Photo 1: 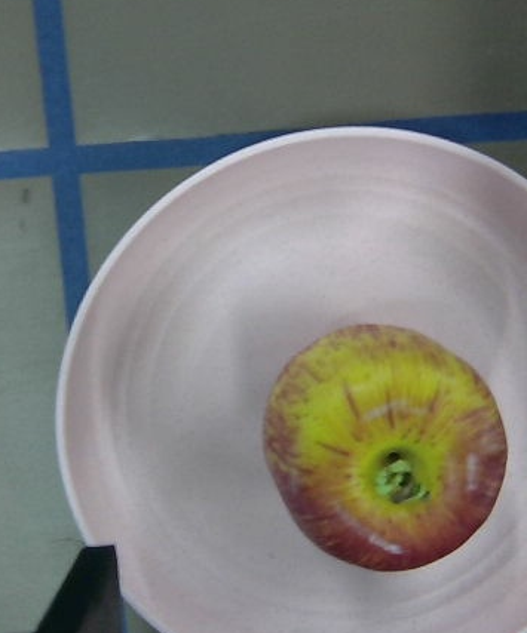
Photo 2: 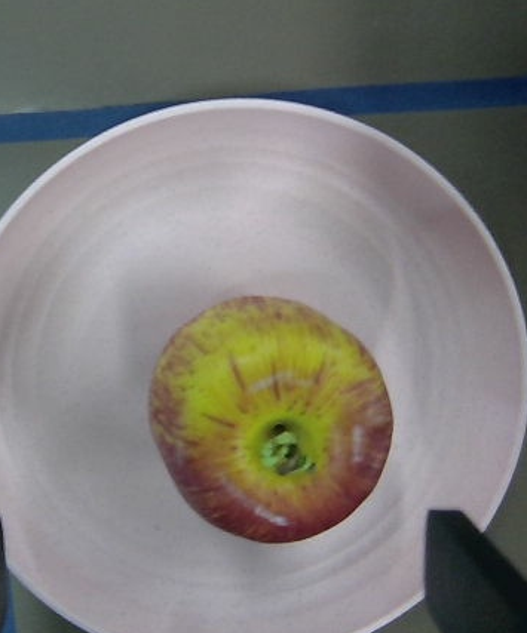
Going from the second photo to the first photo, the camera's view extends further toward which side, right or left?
left
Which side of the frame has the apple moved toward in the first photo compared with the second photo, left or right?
right
